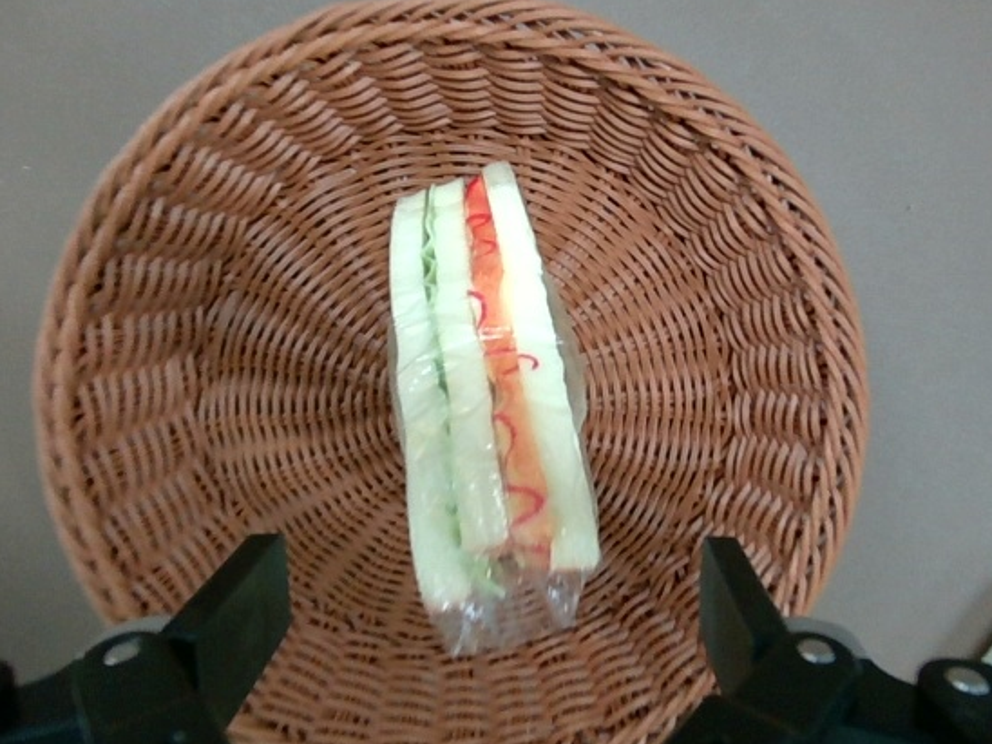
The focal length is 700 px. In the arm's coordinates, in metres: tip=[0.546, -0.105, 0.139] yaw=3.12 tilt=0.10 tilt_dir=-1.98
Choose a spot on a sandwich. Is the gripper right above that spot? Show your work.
Sandwich: at (486, 395)
Spot straight below the gripper: (501, 520)
Error right in the picture ~ -0.005 m
Error up in the picture ~ 0.029 m
Picture right, in the arm's axes = (cos(yaw), sin(yaw)) = (cos(3.12), sin(3.12)) = (-1.000, 0.022)
Picture up, in the arm's axes = (-sin(yaw), cos(yaw)) = (-0.022, -1.000)
Move = error right * picture right + error up * picture up = -0.005 * (-1.000, 0.022) + 0.029 * (-0.022, -1.000) = (0.004, -0.029) m
New position = tip + move = (0.546, -0.105) + (0.004, -0.029) = (0.550, -0.134) m
Distance to move = sqrt(0.004**2 + (-0.029)**2) = 0.029 m
Lined up (within 0.02 m)? 0.029 >= 0.02, so no
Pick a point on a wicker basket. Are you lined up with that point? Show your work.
Wicker basket: at (165, 333)
Spot straight below the gripper: (501, 520)
Error right in the picture ~ -0.132 m
Error up in the picture ~ 0.041 m
Picture right, in the arm's axes = (cos(yaw), sin(yaw)) = (cos(3.12), sin(3.12)) = (-1.000, 0.022)
Picture up, in the arm's axes = (-sin(yaw), cos(yaw)) = (-0.022, -1.000)
Move = error right * picture right + error up * picture up = -0.132 * (-1.000, 0.022) + 0.041 * (-0.022, -1.000) = (0.131, -0.044) m
New position = tip + move = (0.546, -0.105) + (0.131, -0.044) = (0.677, -0.149) m
Distance to move = sqrt(0.131**2 + (-0.044)**2) = 0.138 m
Lined up (within 0.02 m)? 0.138 >= 0.02, so no
